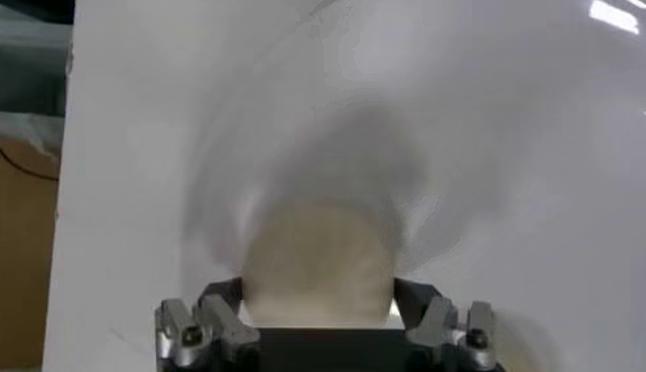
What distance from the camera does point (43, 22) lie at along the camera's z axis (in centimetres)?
71.8

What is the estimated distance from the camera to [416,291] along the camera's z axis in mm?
212

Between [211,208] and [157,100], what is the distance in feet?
0.252

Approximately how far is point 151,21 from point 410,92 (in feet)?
0.514

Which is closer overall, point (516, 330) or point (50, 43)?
point (516, 330)

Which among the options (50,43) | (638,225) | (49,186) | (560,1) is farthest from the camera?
(49,186)

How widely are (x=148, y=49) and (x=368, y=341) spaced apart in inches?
8.02

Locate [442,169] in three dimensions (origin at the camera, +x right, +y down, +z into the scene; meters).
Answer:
(0.066, -0.009, 0.242)

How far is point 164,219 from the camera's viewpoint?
0.818ft

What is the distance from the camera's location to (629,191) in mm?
242

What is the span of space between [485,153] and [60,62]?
775 millimetres

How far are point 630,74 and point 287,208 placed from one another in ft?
0.635

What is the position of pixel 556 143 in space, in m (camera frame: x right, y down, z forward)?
(0.127, -0.023, 0.240)

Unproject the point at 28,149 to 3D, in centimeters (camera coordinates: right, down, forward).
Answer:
(-59.2, -7.2, 82.4)

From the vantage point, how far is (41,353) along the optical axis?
0.965 m

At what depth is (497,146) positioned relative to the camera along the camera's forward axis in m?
0.241

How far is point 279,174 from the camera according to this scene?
0.770ft

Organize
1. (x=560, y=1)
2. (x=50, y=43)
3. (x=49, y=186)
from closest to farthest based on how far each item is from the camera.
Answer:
(x=560, y=1)
(x=50, y=43)
(x=49, y=186)

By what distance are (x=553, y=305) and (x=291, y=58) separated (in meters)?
0.197

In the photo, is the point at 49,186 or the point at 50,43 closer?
the point at 50,43

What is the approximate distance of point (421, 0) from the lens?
0.221 m

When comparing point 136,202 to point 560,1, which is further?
point 136,202

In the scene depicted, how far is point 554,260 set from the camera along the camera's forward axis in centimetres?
24.4
